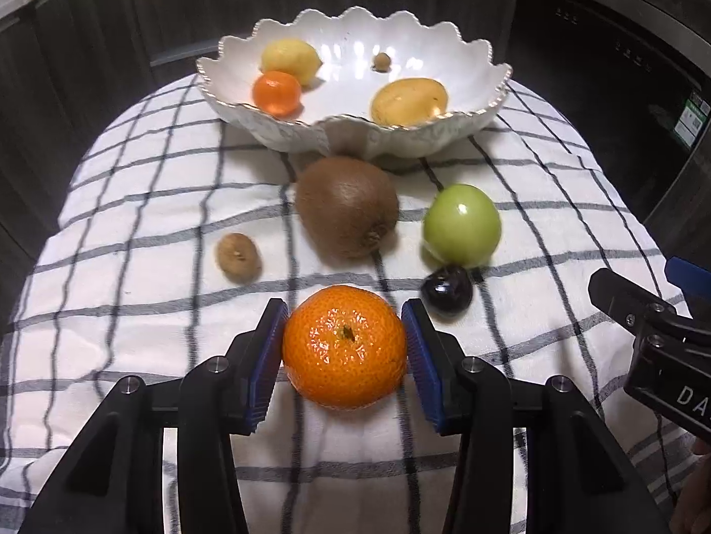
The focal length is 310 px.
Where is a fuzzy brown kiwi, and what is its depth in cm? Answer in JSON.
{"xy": [346, 201], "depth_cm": 15.8}
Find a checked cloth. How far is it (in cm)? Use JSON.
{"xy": [127, 290], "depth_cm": 16.6}
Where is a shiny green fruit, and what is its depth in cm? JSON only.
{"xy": [461, 222], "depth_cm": 15.5}
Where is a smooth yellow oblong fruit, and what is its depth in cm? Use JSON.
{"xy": [411, 101], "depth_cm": 23.9}
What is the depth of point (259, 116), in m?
0.175
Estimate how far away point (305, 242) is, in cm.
19.4
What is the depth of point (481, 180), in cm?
23.2
